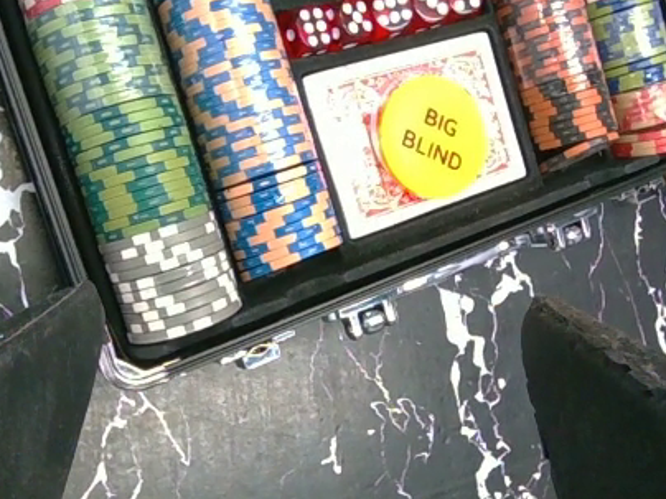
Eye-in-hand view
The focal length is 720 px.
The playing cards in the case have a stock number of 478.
1. Which of pixel (241, 17) or the card deck @ (340, 173) is the shorter distance from the camera? Tell me briefly.
pixel (241, 17)
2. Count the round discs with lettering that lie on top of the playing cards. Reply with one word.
One
3. Judge whether pixel (515, 284) lies more than 16 cm away from the camera. Write 1 for yes and 0 for no.
1
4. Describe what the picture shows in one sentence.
An open case holding rows of poker chips, dice, playing cards and a round button sits on a veined, marble-like surface, with dark gripper fingers at the edges.
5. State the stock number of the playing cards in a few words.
Stock number 478
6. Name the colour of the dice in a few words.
Red with white dots
